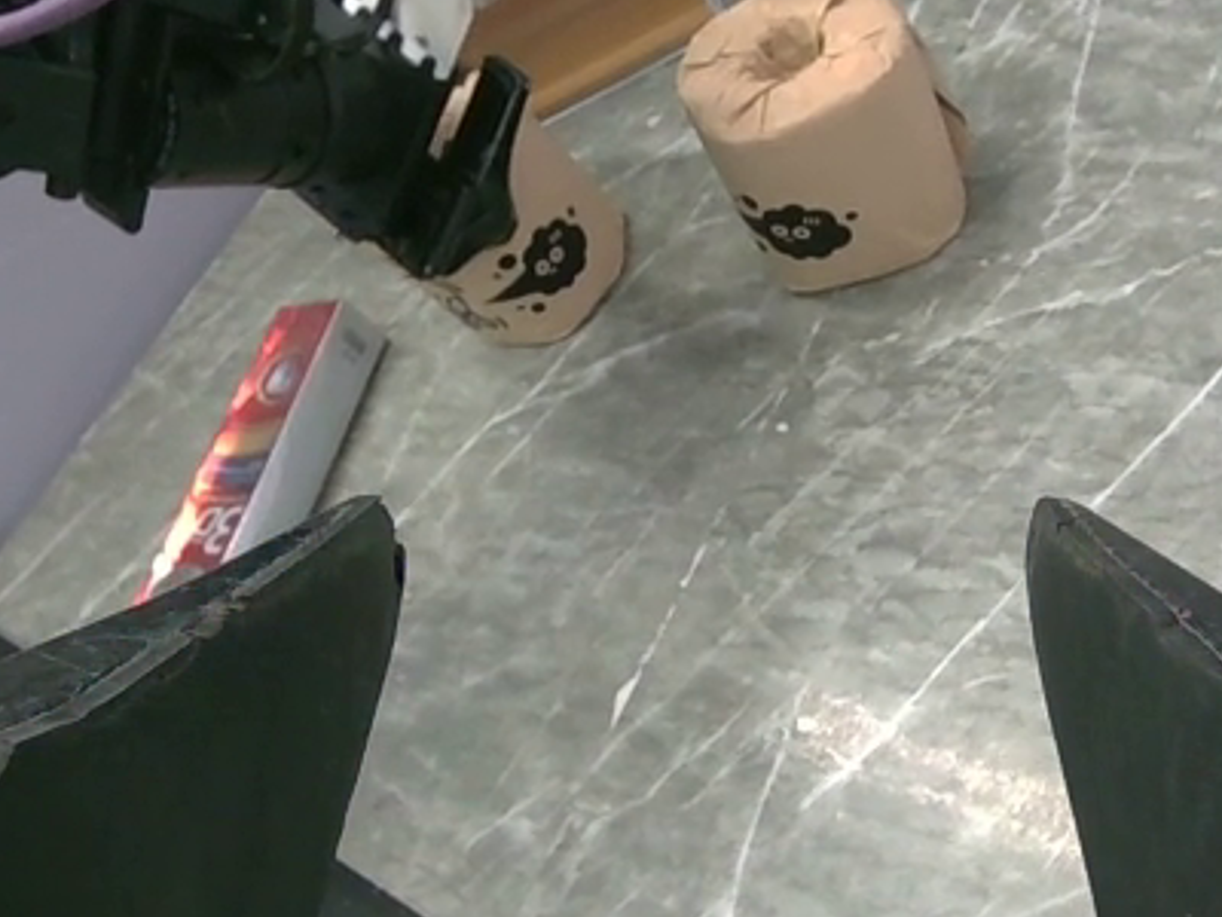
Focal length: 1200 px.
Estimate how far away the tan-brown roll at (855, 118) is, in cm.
52.8
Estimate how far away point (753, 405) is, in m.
0.574
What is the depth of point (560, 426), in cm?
62.0
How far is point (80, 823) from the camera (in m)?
0.081
